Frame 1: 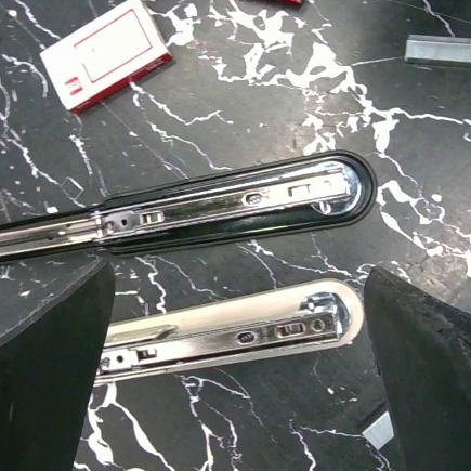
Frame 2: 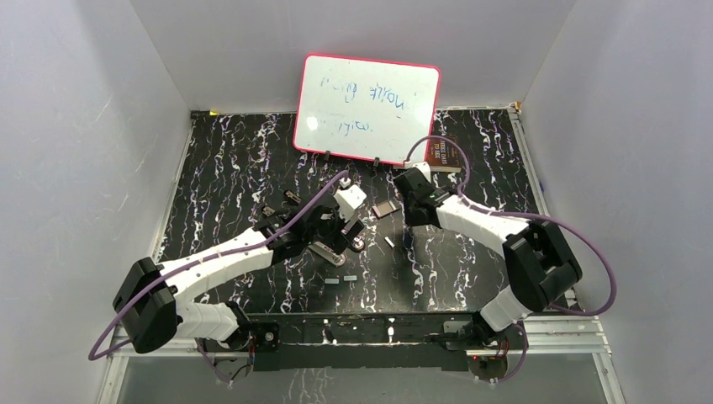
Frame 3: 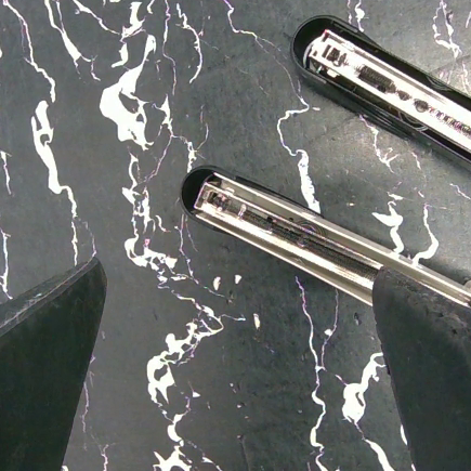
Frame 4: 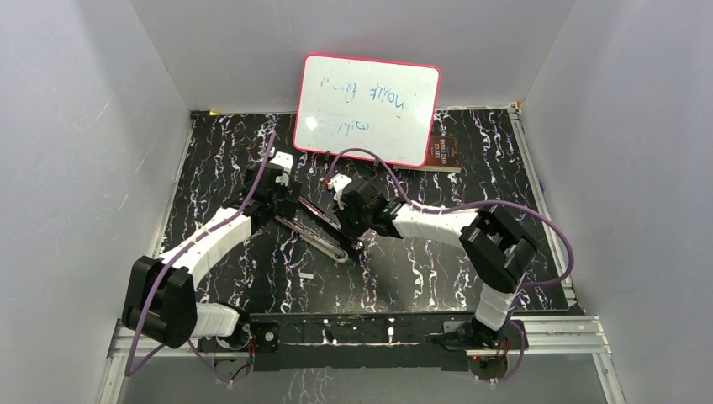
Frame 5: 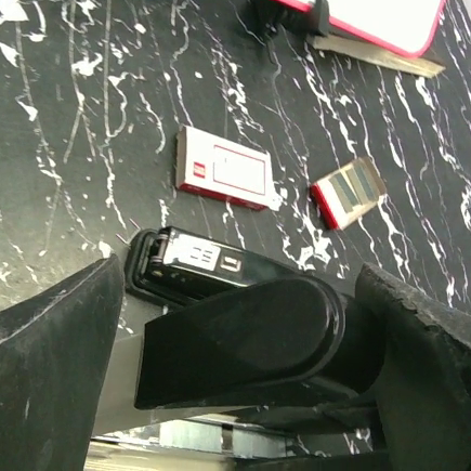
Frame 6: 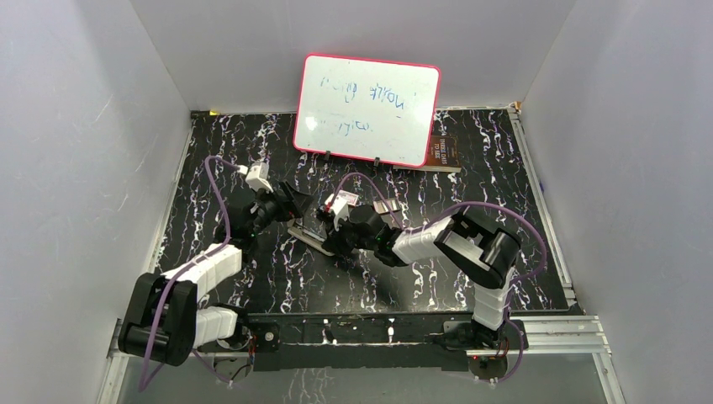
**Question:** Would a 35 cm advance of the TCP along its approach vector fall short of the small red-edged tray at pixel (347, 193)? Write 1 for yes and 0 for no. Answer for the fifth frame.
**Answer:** 0

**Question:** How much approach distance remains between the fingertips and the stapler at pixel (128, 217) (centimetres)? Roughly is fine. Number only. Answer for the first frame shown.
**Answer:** 8

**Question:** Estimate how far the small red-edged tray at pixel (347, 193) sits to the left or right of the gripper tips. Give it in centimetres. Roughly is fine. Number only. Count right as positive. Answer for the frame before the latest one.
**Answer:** 9

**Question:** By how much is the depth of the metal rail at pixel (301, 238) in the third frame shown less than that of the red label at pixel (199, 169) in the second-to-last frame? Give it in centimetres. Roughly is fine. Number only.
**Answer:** 6

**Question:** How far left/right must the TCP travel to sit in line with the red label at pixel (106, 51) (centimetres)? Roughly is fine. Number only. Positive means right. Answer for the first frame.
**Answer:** -8

